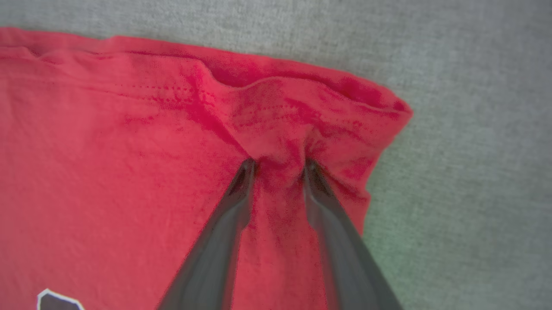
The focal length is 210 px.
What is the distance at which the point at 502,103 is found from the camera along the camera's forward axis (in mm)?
74

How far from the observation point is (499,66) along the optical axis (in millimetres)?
72

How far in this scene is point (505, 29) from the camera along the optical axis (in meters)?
0.069

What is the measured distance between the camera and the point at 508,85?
0.073 metres

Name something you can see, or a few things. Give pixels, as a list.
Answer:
- garment (129,151)

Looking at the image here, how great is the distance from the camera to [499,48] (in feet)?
0.233

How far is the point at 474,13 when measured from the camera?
71 mm
